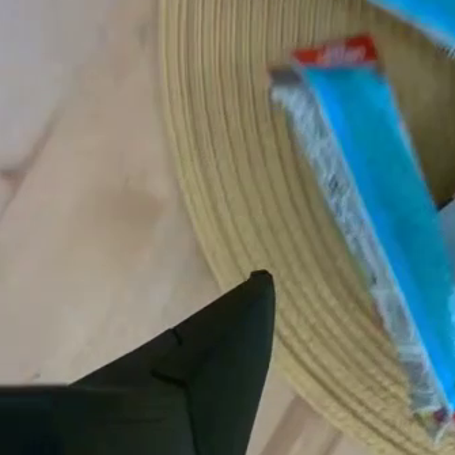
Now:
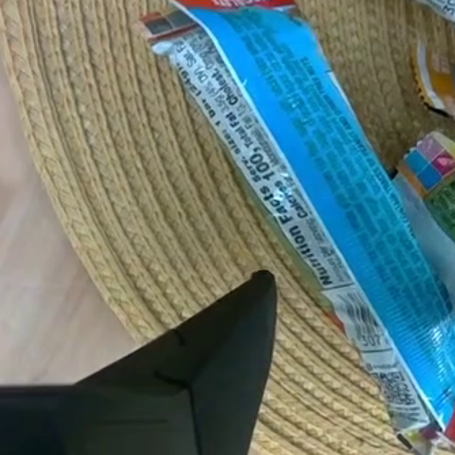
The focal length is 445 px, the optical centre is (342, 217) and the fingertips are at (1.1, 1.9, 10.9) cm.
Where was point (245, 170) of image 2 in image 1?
[325, 192]
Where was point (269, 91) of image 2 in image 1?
[351, 131]
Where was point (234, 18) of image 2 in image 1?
[332, 73]
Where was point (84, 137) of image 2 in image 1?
[216, 167]
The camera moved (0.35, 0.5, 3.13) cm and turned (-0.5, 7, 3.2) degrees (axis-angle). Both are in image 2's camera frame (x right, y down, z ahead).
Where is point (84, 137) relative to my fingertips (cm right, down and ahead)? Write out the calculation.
Same point in image 1: (216, 167)
Lens distortion: small
Corrected for the turn = (216, 167) rotated by (0.5, -7, -3.2) degrees = (152, 170)
Parallax in x = 152 - 84 = 68 px
Pixels from centre = 152 - 342 = -190 px
Depth = (focal length * move right - pixels from centre * move ahead) / parallax = (445 * 0.35 - (-190) * 3.13) / 68 = (155.75 - (-594.7)) / 68 = 750.45 / 68 = 11.0 cm
Right of the camera = (x - centre x) * depth / focal length = (84 - 342) * 11.0 / 445 = -6.4 cm
Down from the camera = (y - centre y) * depth / focal length = (137 - 217) * 11.0 / 445 = -2.0 cm
Offset = (right, down, depth) - fingertips = (-6.4, -2.0, 11.0) - (1.1, 1.9, 10.9) = (-7.5, -3.9, 0.1) cm
Would the fingertips close on that exact spot? no
